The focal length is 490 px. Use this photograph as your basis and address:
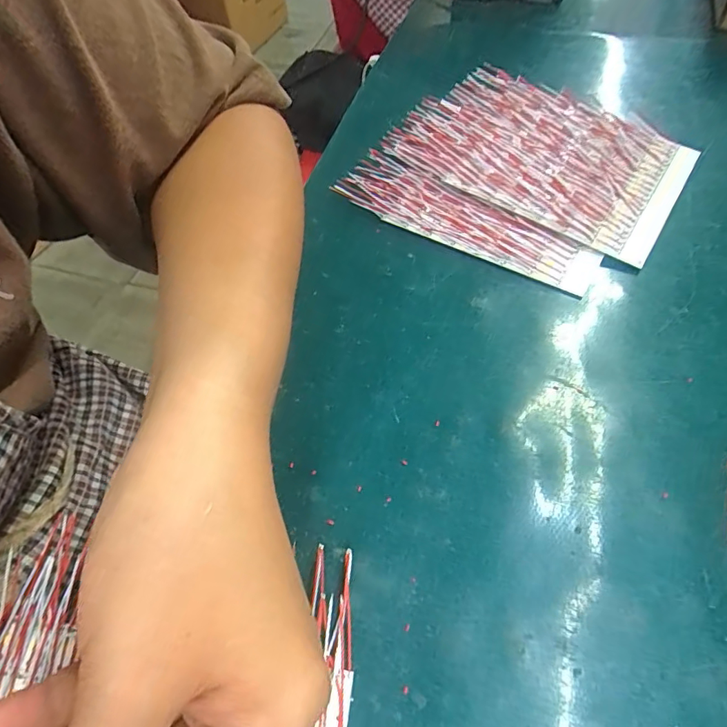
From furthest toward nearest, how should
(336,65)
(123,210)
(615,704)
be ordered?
1. (336,65)
2. (123,210)
3. (615,704)

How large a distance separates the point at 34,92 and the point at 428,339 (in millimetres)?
202

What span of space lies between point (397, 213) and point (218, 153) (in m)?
0.142

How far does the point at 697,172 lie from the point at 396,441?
0.304 m

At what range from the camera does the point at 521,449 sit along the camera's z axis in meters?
0.234

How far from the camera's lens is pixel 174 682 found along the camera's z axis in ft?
0.369

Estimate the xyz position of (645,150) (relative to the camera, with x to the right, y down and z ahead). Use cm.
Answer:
(20.3, -15.3, 34.9)

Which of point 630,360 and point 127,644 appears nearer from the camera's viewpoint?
point 127,644

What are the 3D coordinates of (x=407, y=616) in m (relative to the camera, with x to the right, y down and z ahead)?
(0.018, 0.102, 0.197)

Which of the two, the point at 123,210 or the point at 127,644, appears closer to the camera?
the point at 127,644

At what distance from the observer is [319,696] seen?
0.127 meters

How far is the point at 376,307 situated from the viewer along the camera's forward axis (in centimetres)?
29.0

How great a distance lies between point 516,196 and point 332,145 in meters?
0.150

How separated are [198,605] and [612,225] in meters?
0.318

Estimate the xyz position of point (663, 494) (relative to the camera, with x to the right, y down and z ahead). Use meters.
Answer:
(0.135, 0.059, 0.220)

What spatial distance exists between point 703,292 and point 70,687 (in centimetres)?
34.8

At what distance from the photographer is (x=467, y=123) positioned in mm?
358

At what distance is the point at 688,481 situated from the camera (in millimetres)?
223

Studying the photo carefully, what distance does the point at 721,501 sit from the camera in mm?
217

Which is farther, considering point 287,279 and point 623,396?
point 623,396

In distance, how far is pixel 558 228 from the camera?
313 mm

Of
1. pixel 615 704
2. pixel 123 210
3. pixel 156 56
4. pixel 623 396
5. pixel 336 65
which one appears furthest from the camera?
pixel 336 65

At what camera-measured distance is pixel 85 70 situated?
0.576 feet
